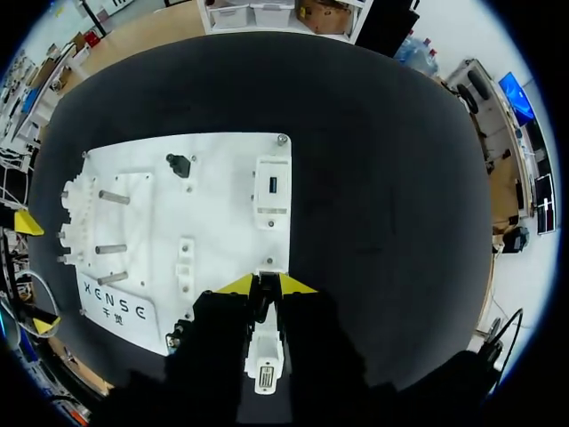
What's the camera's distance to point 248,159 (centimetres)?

Looks like 16.7cm.

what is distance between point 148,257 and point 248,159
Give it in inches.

5.4in

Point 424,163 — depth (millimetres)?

Around 180mm.

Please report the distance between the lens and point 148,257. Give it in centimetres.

Looks like 15.2cm.

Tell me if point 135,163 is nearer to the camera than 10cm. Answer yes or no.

no

